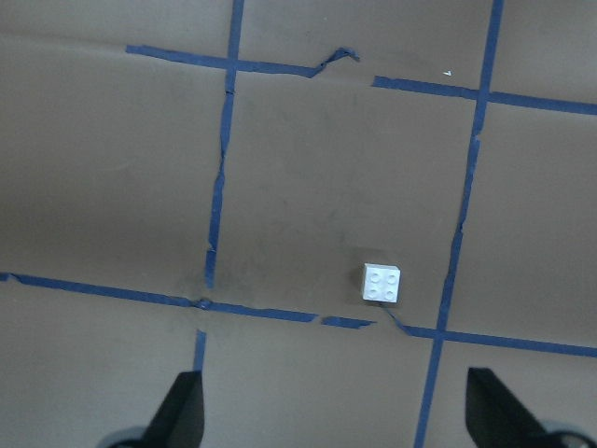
> what depth is the spot at column 490, row 314 at
In mm, please. Number only.
434
> Is it more than 180 mm from the camera to the spot at column 196, row 167?
Yes
> So how far away from us is the spot at column 307, row 147 in this picture in mm? Number only.
418
> Work out how far the spot at column 196, row 167 is from the spot at column 201, row 258. In mm, please. Number only.
90
> how far is the spot at column 550, row 172 from the spot at column 490, row 314 in real life
In mm, please. Number only.
150
> What's the z-distance of the spot at column 201, row 258 from the camera in mm? Number only.
434
> Compute the depth of the spot at column 550, row 172 in camera coordinates. In mm, please. Number only.
415
> Where along the depth axis is the spot at column 353, row 414, counting from the camera in mm? Number only.
451
